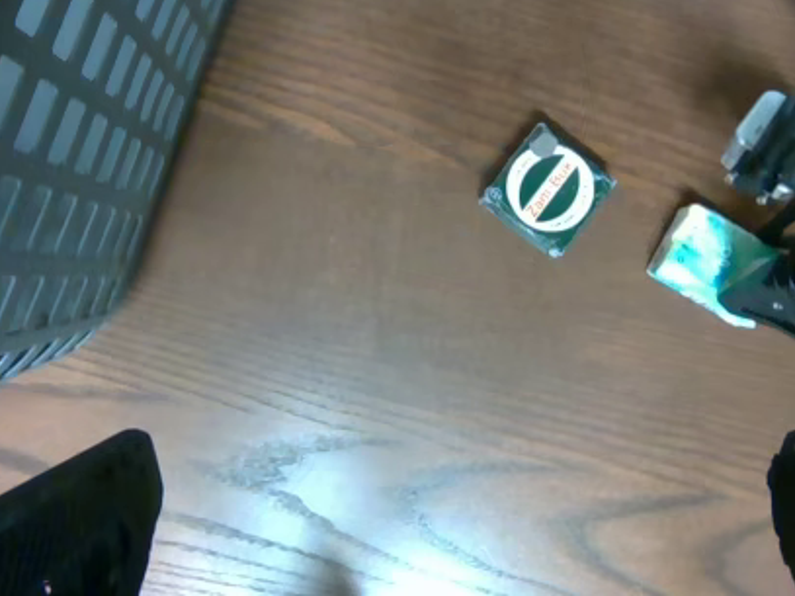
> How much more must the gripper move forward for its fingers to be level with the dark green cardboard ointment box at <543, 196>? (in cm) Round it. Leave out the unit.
31
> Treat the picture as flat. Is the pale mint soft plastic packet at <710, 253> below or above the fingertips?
above
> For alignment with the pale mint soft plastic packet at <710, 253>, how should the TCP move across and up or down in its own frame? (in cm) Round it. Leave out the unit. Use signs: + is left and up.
[-16, -11]
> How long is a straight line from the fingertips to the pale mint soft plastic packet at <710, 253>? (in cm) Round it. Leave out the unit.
35
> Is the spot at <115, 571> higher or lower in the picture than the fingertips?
lower
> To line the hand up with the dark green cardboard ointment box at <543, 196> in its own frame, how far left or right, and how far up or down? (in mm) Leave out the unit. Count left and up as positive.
[-54, -78]
